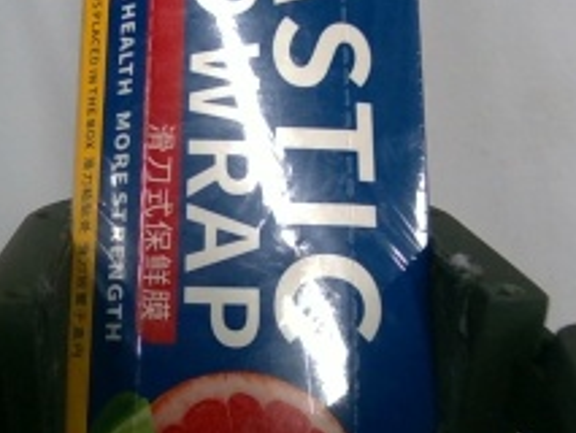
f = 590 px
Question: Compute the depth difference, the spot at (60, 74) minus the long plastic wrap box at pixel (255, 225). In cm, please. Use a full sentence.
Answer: Depth-wise, the spot at (60, 74) exceeds the long plastic wrap box at pixel (255, 225) by 12.5 cm.

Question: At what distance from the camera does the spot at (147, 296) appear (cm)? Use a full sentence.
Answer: In camera coordinates, the spot at (147, 296) has a depth of 7.8 cm.

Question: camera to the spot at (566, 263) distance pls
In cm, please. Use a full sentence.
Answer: In camera coordinates, the spot at (566, 263) has a depth of 20.9 cm.

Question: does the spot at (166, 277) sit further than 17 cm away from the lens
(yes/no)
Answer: no

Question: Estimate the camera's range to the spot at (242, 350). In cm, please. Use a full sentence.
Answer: Looking through the camera, the spot at (242, 350) is about 7.8 cm away.

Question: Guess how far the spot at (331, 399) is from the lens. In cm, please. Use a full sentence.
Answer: The spot at (331, 399) lies at roughly 7.8 cm from the camera.

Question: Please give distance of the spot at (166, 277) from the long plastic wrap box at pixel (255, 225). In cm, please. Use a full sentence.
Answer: Going straight from the spot at (166, 277) to the long plastic wrap box at pixel (255, 225) covers 1.4 cm.

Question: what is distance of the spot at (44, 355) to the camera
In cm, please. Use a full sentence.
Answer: The spot at (44, 355) lies at roughly 6.7 cm from the camera.

